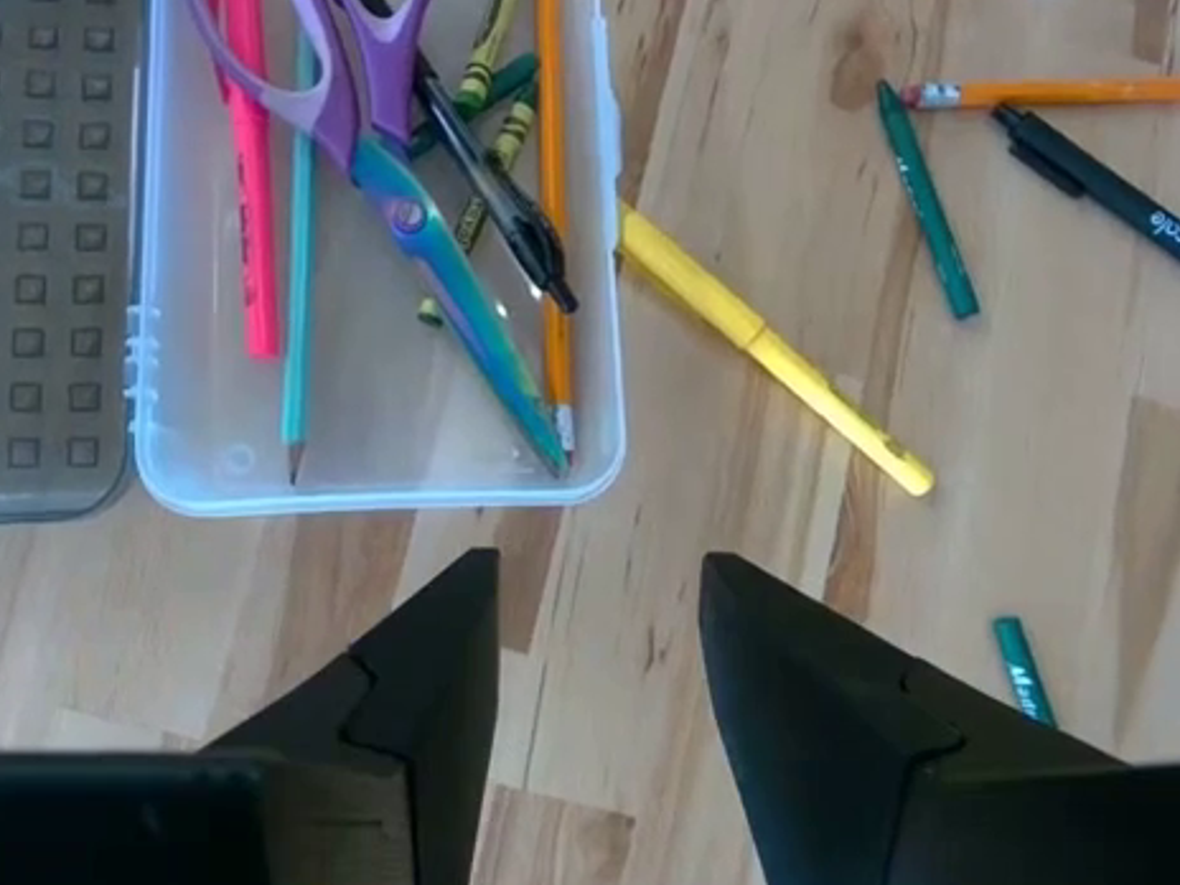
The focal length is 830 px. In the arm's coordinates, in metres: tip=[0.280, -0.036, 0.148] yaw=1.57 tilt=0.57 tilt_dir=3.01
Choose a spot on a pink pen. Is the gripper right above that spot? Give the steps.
Pink pen: at (250, 166)
Where the gripper would land: (533, 615)
Offset right in the picture ≈ -0.090 m
Offset up in the picture ≈ 0.135 m
Picture right, in the arm's axes = (cos(yaw), sin(yaw)) = (cos(1.57), sin(1.57)) = (0.001, 1.000)
Picture up, in the arm's axes = (-sin(yaw), cos(yaw)) = (-1.000, 0.001)
Move = offset right × picture right + offset up × picture up = -0.090 × (0.001, 1.000) + 0.135 × (-1.000, 0.001) = (-0.135, -0.090) m
Goal = tip + move = (0.280, -0.036) + (-0.135, -0.090) = (0.145, -0.126) m
Distance to move = √((-0.135)² + (-0.090)²) = 0.162 m
Lined up (within 0.02 m)? 0.162 ≥ 0.02, so no
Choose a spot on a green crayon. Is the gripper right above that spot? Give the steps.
Green crayon: at (929, 204)
Where the gripper would land: (533, 615)
Offset right in the picture ≈ 0.133 m
Offset up in the picture ≈ 0.136 m
Picture right, in the arm's axes = (cos(yaw), sin(yaw)) = (cos(1.57), sin(1.57)) = (0.001, 1.000)
Picture up, in the arm's axes = (-sin(yaw), cos(yaw)) = (-1.000, 0.001)
Move = offset right × picture right + offset up × picture up = 0.133 × (0.001, 1.000) + 0.136 × (-1.000, 0.001) = (-0.136, 0.133) m
Goal = tip + move = (0.280, -0.036) + (-0.136, 0.133) = (0.144, 0.097) m
Distance to move = √((-0.136)² + 0.133²) = 0.190 m
Lined up (within 0.02 m)? 0.190 ≥ 0.02, so no
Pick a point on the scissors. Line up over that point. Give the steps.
Scissors: at (387, 192)
Where the gripper would land: (533, 615)
Offset right in the picture ≈ -0.047 m
Offset up in the picture ≈ 0.125 m
Picture right, in the arm's axes = (cos(yaw), sin(yaw)) = (cos(1.57), sin(1.57)) = (0.001, 1.000)
Picture up, in the arm's axes = (-sin(yaw), cos(yaw)) = (-1.000, 0.001)
Move = offset right × picture right + offset up × picture up = -0.047 × (0.001, 1.000) + 0.125 × (-1.000, 0.001) = (-0.125, -0.047) m
Goal = tip + move = (0.280, -0.036) + (-0.125, -0.047) = (0.155, -0.083) m
Distance to move = √((-0.125)² + (-0.047)²) = 0.134 m
Already lined up (within 0.02 m)? 0.134 ≥ 0.02, so no
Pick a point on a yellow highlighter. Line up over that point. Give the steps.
Yellow highlighter: at (776, 357)
Where the gripper would land: (533, 615)
Offset right in the picture ≈ 0.076 m
Offset up in the picture ≈ 0.080 m
Picture right, in the arm's axes = (cos(yaw), sin(yaw)) = (cos(1.57), sin(1.57)) = (0.001, 1.000)
Picture up, in the arm's axes = (-sin(yaw), cos(yaw)) = (-1.000, 0.001)
Move = offset right × picture right + offset up × picture up = 0.076 × (0.001, 1.000) + 0.080 × (-1.000, 0.001) = (-0.080, 0.076) m
Goal = tip + move = (0.280, -0.036) + (-0.080, 0.076) = (0.200, 0.040) m
Distance to move = √((-0.080)² + 0.076²) = 0.110 m
Already lined up (within 0.02 m)? 0.110 ≥ 0.02, so no
